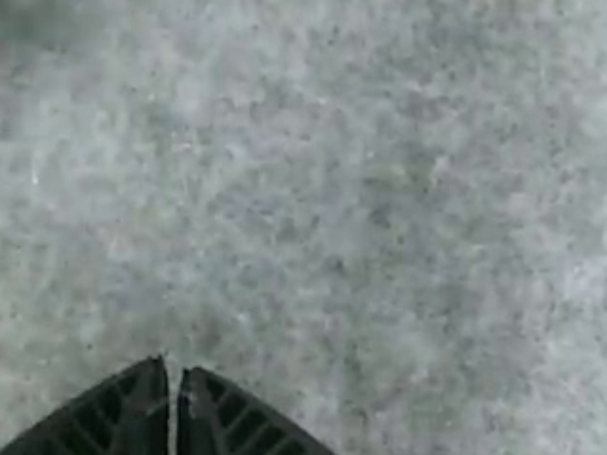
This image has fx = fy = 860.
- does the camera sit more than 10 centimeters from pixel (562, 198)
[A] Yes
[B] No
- A
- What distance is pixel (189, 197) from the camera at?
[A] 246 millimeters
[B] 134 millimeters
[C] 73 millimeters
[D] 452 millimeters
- B
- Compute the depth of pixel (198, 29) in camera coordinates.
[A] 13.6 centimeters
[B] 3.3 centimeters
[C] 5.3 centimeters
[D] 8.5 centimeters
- A
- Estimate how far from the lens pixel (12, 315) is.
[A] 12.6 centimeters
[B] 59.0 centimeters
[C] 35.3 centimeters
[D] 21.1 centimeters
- A
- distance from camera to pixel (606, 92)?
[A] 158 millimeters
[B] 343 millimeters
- A
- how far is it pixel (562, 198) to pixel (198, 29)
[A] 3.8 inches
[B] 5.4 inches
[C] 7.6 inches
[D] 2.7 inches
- D
